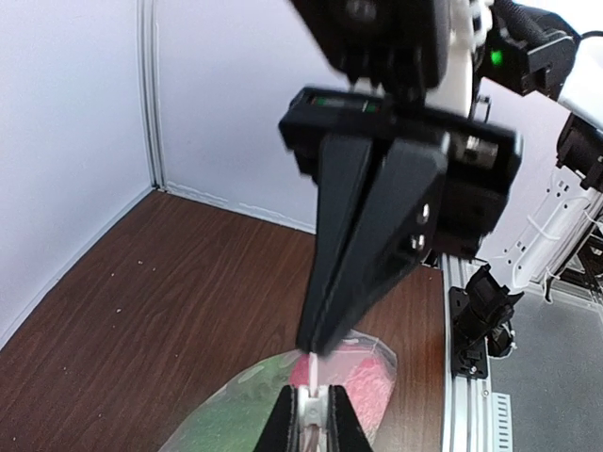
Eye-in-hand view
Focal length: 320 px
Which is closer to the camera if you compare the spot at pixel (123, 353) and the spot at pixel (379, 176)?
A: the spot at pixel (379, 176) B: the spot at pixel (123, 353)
A: the spot at pixel (379, 176)
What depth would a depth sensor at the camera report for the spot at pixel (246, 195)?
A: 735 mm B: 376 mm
A: 735 mm
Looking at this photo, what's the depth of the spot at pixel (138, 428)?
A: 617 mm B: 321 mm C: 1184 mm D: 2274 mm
B: 321 mm
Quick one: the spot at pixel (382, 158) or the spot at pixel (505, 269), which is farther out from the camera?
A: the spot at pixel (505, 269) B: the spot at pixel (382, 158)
A: the spot at pixel (505, 269)
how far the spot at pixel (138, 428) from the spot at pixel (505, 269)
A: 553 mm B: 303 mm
A: 553 mm
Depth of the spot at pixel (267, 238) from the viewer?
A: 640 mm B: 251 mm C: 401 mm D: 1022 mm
A: 640 mm
